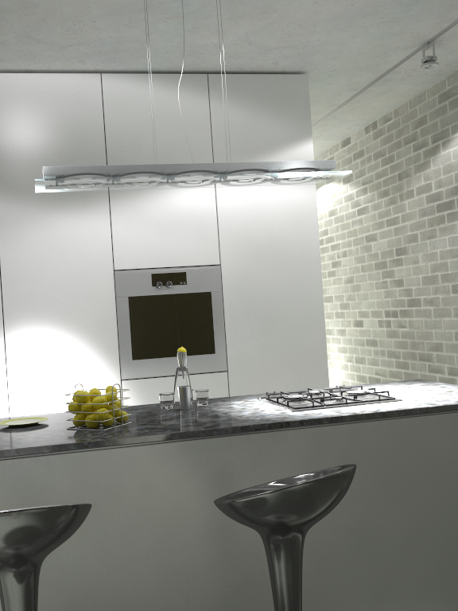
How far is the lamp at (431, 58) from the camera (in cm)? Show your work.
Opposite edges: (429, 43), (429, 69)
Physical span ≈ 16.4 cm
Span in pixels = 69 - 43 = 26 px
Focal length ≈ 710 px
Distance from the camera = focal length · physical span / span in pixels = 710 · 16.4 / 26 = 447.8 cm
